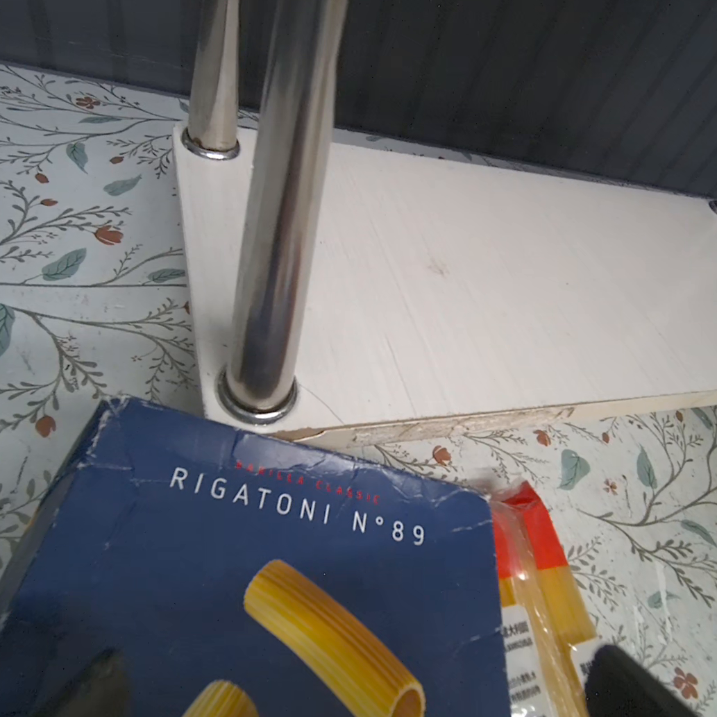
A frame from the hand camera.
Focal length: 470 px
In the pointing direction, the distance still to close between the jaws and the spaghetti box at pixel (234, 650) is 2.6 cm.
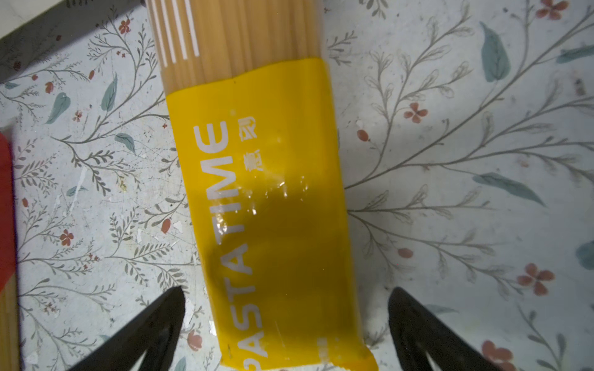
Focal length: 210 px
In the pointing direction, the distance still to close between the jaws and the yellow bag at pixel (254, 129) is 2.9 cm.
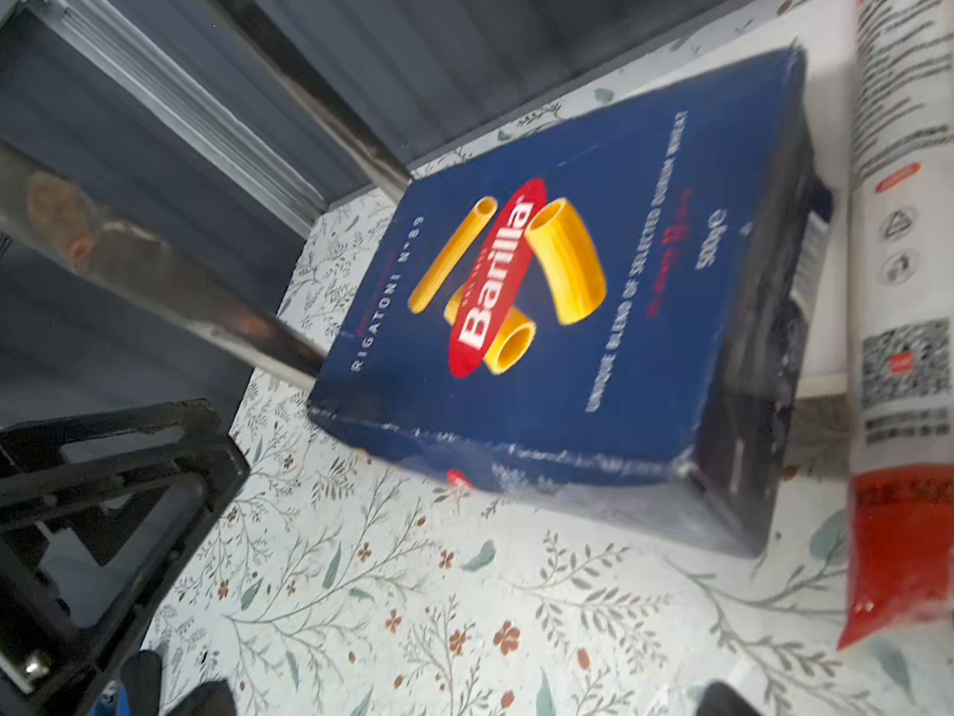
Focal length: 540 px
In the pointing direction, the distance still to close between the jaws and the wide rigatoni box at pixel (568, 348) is 10.3 cm.
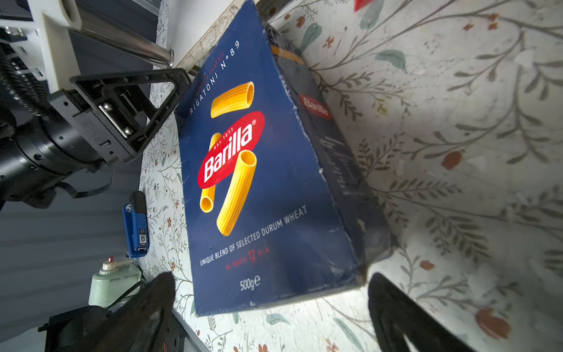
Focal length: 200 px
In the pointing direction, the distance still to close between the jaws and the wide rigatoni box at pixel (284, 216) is 2.4 cm.
